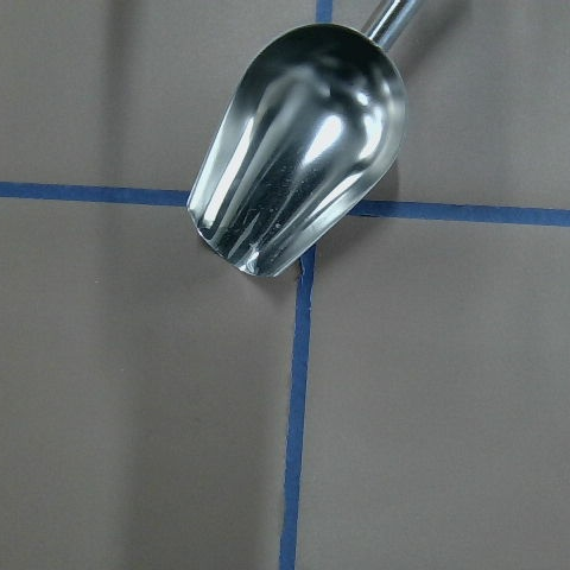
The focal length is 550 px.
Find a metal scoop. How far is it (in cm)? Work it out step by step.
Position in the image: (311, 130)
Opposite edges: (245, 271), (358, 34)
Size in pixels = √((358 − 245)² + (271 − 34)²) = 263 px
Actual size ≈ 14.7 cm
Distance from the camera = focal length × actual size / size in pixels = 550 × 14.7 / 263 = 30.7 cm
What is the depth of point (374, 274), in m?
0.34
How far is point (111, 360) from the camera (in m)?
0.35
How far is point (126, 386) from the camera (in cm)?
34.8
